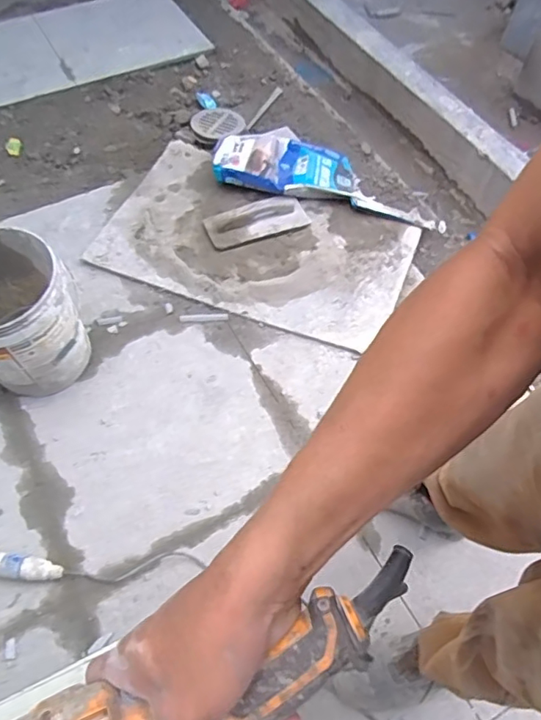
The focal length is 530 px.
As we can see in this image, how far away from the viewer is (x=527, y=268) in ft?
0.950

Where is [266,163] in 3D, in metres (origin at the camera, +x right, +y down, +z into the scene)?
(-0.012, -0.603, 1.671)

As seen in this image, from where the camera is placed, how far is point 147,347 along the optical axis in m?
1.423

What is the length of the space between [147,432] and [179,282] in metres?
0.464

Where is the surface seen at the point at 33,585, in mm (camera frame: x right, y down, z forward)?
(-485, 463, 1067)

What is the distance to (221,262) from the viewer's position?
61.23 inches

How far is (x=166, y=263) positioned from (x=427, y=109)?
1213 millimetres

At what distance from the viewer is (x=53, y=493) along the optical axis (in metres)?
1.181

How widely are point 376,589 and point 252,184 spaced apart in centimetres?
153.5

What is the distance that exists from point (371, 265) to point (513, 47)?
4.999ft

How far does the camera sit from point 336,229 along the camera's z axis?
164.9 centimetres

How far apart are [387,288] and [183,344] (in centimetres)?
59.8

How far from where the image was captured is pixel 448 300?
0.288 m

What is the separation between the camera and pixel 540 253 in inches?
10.94

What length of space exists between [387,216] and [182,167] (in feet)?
2.231

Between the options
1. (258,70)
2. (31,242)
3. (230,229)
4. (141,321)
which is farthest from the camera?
(258,70)

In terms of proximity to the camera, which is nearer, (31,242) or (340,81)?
(31,242)

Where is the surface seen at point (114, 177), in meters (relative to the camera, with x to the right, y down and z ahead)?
(-0.512, -0.597, 1.782)

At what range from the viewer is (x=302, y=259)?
5.155 ft

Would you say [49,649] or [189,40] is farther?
[189,40]

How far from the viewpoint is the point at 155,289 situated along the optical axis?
1516 mm

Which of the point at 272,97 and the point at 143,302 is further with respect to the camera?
the point at 272,97

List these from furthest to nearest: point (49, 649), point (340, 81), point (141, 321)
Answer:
1. point (340, 81)
2. point (141, 321)
3. point (49, 649)
